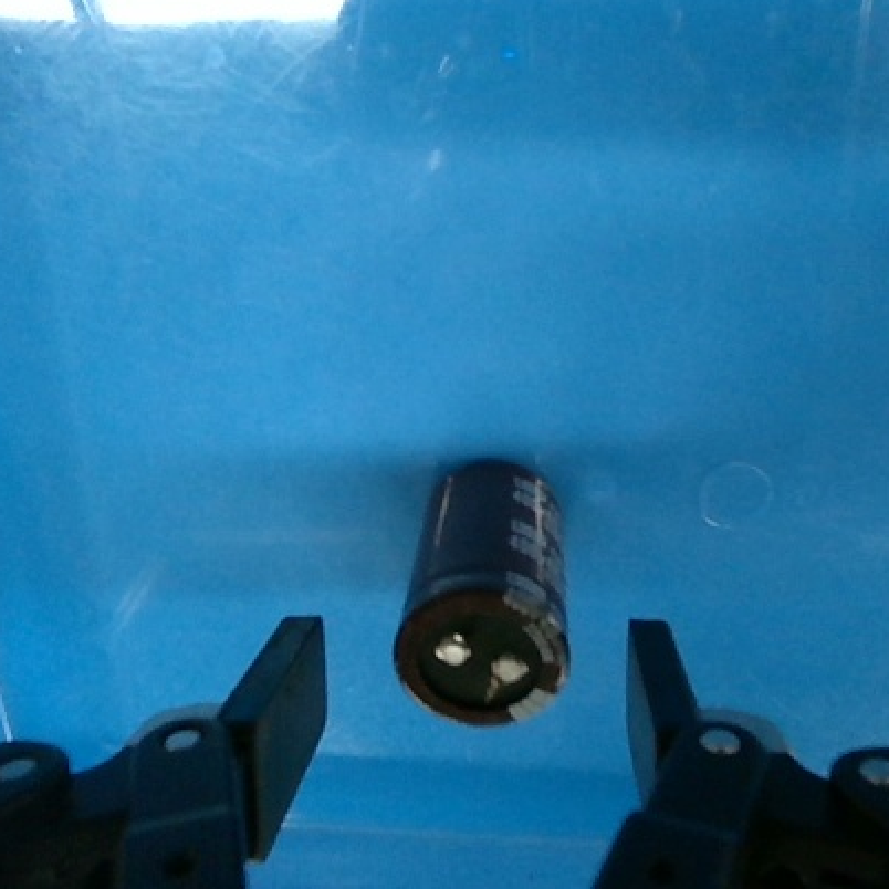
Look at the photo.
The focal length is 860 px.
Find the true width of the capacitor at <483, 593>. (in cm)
2.8
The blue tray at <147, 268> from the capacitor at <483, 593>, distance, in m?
0.091
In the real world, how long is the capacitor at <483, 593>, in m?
0.052
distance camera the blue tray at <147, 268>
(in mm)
166
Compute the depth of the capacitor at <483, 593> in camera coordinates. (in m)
0.142
